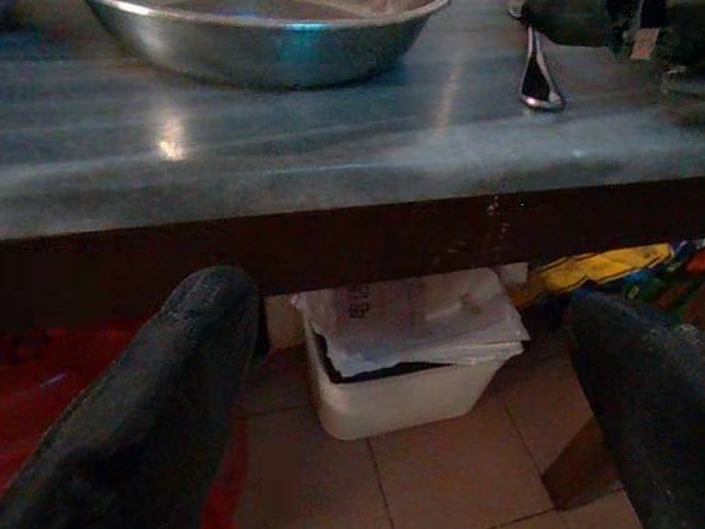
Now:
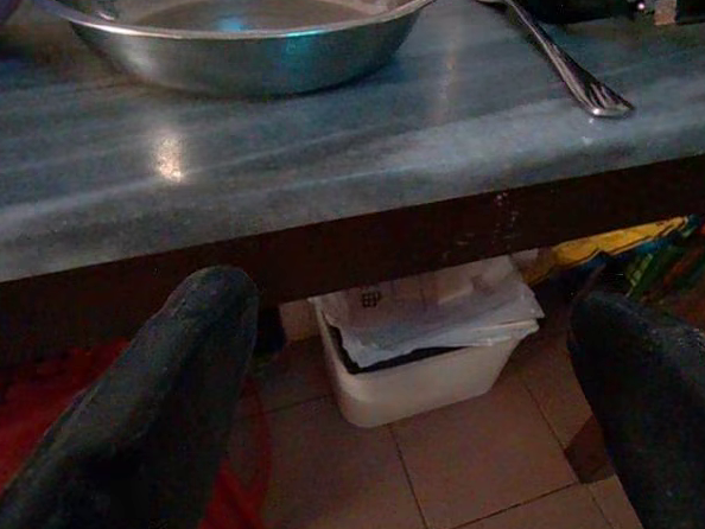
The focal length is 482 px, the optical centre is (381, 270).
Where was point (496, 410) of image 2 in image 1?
[476, 432]
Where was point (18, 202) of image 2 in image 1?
[20, 163]
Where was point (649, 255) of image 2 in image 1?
[636, 287]
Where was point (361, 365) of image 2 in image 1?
[344, 375]
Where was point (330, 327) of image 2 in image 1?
[316, 336]
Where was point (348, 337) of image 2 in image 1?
[333, 346]
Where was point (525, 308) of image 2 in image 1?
[511, 330]
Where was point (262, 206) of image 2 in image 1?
[260, 189]
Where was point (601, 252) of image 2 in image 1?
[588, 280]
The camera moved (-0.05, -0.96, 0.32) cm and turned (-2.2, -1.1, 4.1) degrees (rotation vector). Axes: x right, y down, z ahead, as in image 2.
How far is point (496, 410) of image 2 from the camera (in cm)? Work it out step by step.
In image 1: (476, 432)
Lens distortion: small
With the camera's turn undone = (476, 432) rotated by (2.2, 1.1, -4.1) degrees = (495, 405)
Parallax in y = 405 - 410 = -5 px, too small to triangulate
Depth ≈ 89.2 cm
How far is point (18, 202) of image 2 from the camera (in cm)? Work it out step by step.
In image 1: (20, 163)
Lens distortion: small
With the camera's turn undone = (20, 163) rotated by (2.2, 1.1, -4.1) degrees = (24, 171)
Parallax in y = 171 - 202 = -31 px
Pixels from centre = 171 - 270 = -99 px
Depth = (focal length × move down - pixels from centre × move ahead) / parallax = (482 × (-0.96) - (-99) × 0.32) / (-31) = (-462.72 - (-31.68)) / (-31) = -431.04 / (-31) = 13.9 cm
